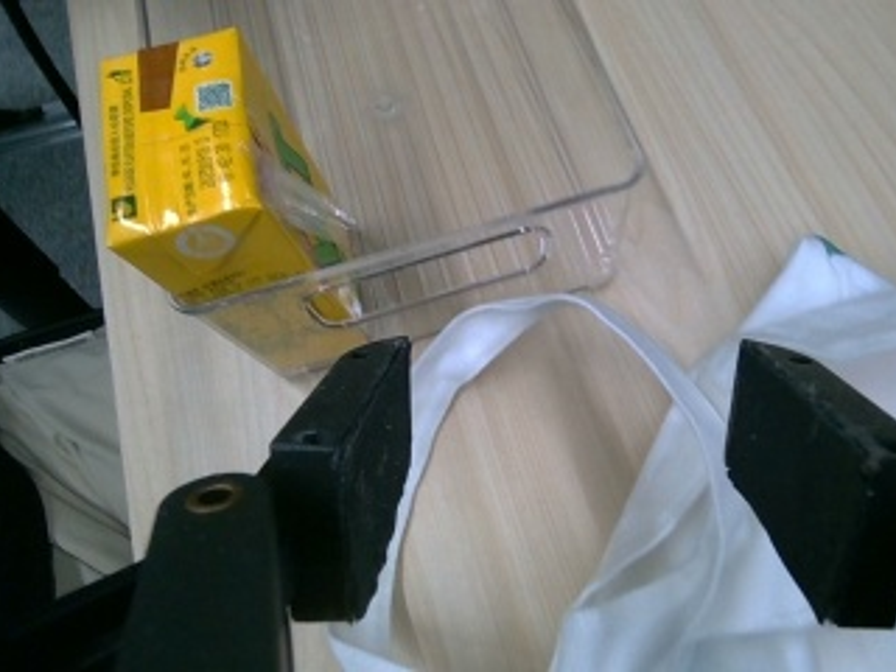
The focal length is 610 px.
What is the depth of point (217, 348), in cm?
26.2
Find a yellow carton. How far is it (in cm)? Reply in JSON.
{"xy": [208, 163], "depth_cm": 15.6}
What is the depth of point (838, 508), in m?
0.072
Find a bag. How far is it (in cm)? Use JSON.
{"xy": [693, 603], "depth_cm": 18.0}
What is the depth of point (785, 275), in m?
0.231
